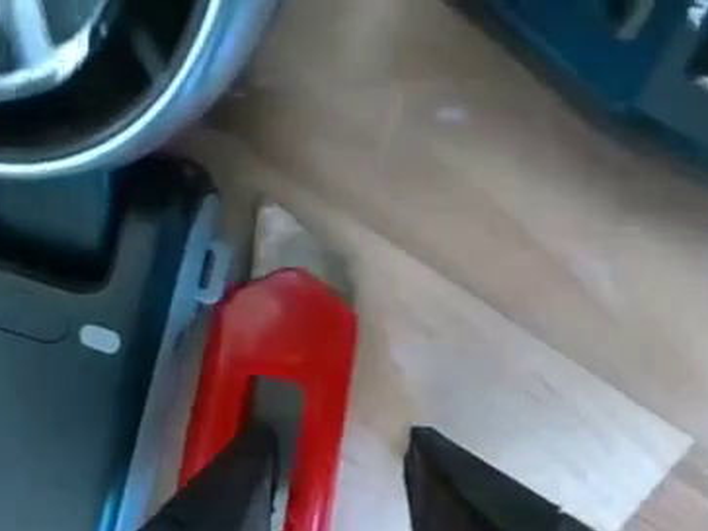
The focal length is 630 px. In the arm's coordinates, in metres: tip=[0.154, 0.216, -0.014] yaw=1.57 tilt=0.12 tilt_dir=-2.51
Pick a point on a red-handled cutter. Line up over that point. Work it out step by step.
Red-handled cutter: at (293, 371)
Going straight down, the gripper lands at: (358, 459)
Offset right in the image ≈ -0.010 m
Offset up in the image ≈ 0.018 m
Image right, in the arm's axes = (cos(yaw), sin(yaw)) = (cos(1.57), sin(1.57)) = (0.001, 1.000)
Image up, in the arm's axes = (-sin(yaw), cos(yaw)) = (-1.000, 0.001)
Move = offset right * image right + offset up * image up = -0.010 * (0.001, 1.000) + 0.018 * (-1.000, 0.001) = (-0.018, -0.010) m
Target = tip + move = (0.154, 0.216) + (-0.018, -0.010) = (0.136, 0.206) m
Length of the move = sqrt((-0.018)^2 + (-0.010)^2) = 0.021 m
Lined up before moving (within 0.02 m)? 0.021 >= 0.02, so no
